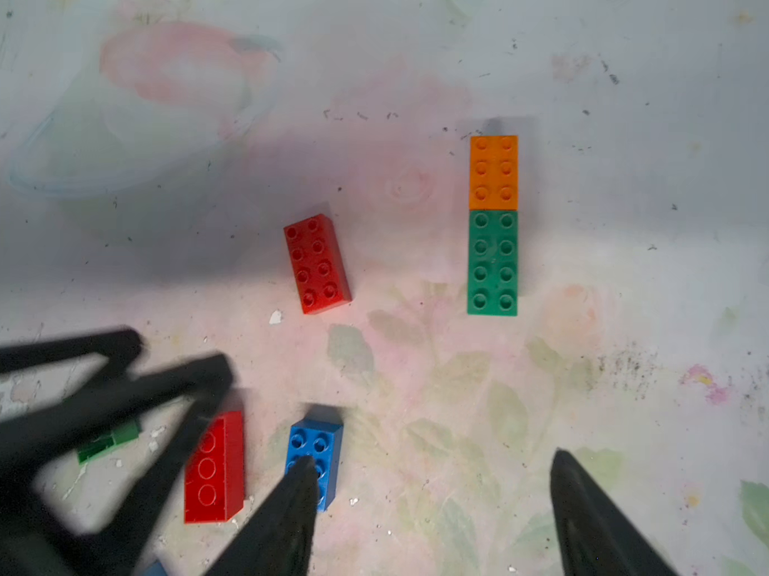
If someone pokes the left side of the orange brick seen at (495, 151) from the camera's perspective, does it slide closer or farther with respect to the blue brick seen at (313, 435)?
Farther
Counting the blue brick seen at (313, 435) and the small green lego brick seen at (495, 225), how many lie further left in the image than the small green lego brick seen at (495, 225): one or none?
One
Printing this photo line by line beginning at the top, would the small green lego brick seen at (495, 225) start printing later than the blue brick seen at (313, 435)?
No
